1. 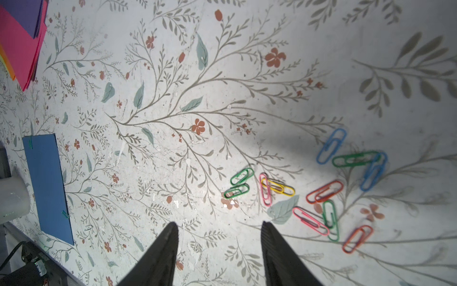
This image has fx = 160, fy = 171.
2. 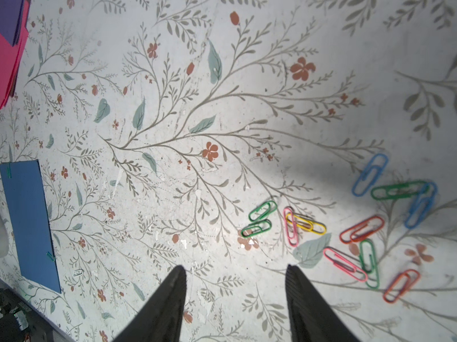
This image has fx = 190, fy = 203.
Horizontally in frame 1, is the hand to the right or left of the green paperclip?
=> left
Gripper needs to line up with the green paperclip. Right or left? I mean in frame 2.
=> right
